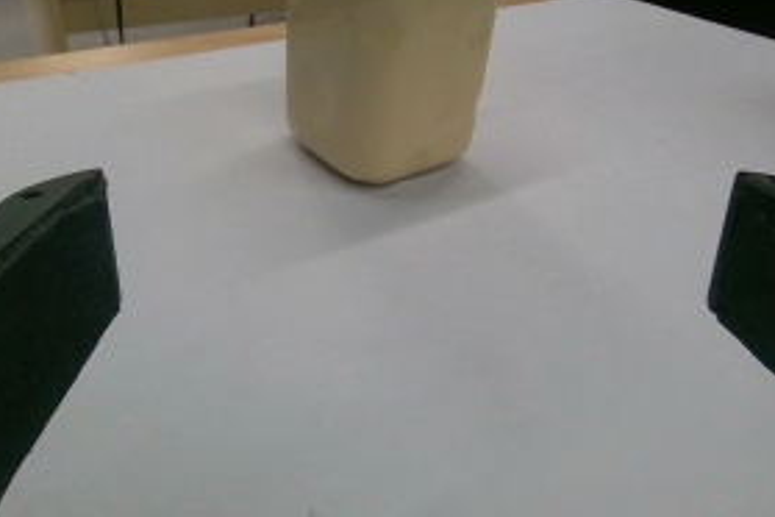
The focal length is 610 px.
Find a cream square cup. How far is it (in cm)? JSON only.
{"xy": [387, 20], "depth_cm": 25.9}
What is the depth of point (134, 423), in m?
0.186
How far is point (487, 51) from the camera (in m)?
0.297
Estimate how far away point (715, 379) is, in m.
0.214
